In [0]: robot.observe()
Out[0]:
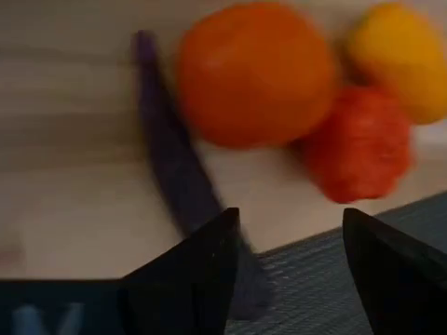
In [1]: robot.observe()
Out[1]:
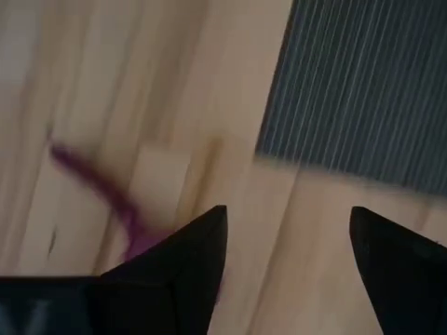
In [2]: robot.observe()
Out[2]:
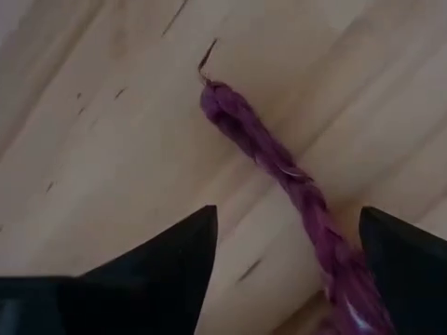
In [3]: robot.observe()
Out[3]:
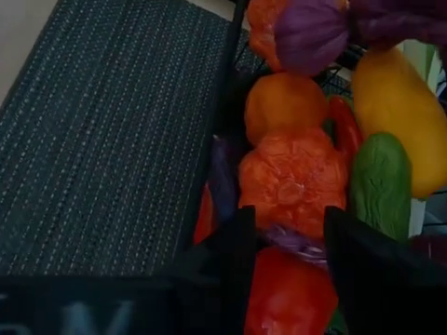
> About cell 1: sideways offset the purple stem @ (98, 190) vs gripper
Left by 0.149 metres
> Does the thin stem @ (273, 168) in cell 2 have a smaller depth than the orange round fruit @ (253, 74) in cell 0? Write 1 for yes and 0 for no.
0
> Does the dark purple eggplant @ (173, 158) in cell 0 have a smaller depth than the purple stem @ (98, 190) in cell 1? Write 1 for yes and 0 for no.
1
